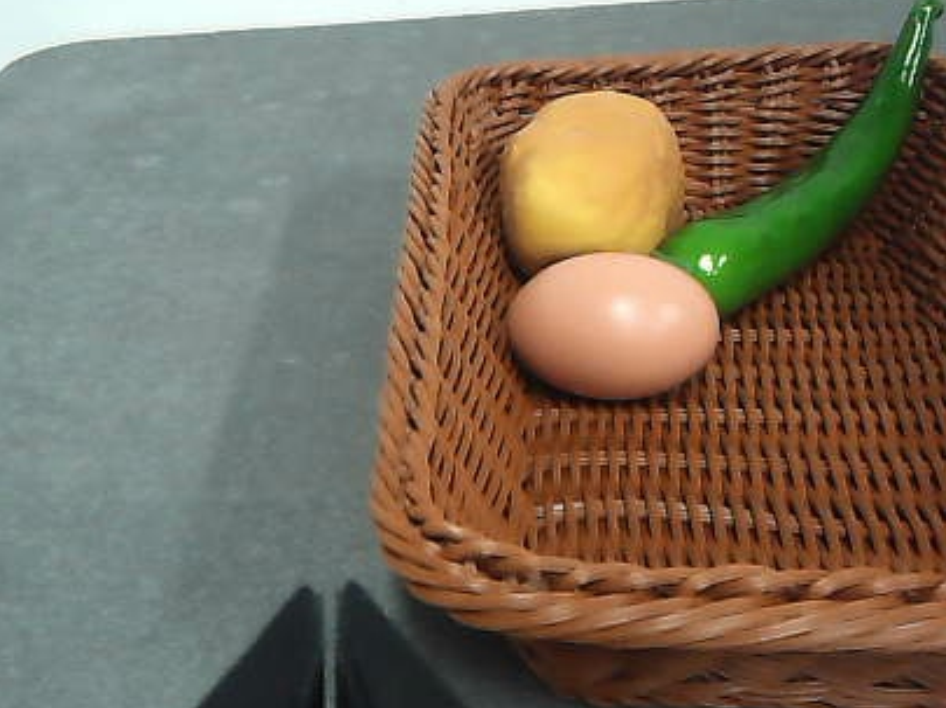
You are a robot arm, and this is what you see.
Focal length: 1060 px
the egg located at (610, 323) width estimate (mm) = 59
